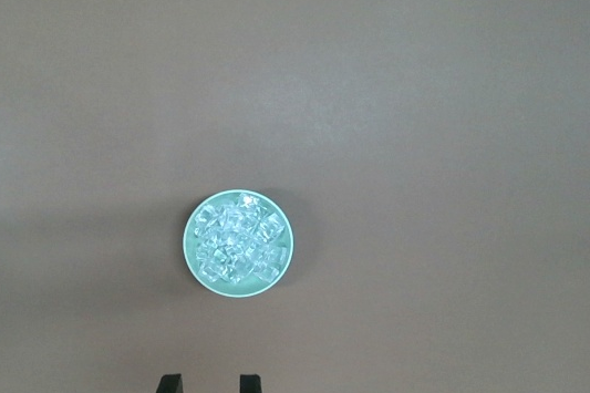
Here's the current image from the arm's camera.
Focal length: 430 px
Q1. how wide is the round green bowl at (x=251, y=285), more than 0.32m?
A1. no

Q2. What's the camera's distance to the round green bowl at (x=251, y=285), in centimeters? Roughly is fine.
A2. 54cm

